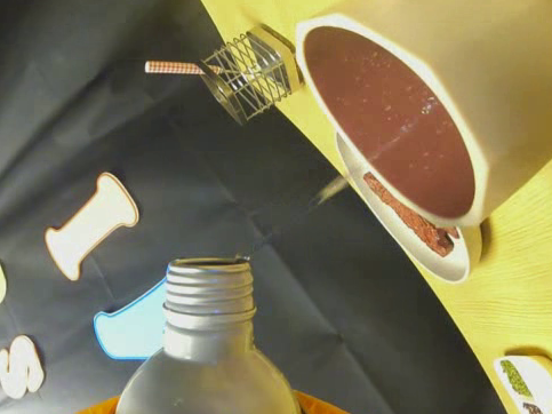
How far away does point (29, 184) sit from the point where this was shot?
91.1 cm
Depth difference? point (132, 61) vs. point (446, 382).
28.4 cm
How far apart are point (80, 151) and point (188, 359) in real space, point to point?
95.5 cm
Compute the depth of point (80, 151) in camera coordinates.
88.8 cm
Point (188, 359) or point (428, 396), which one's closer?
point (188, 359)
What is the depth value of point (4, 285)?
85.7 cm
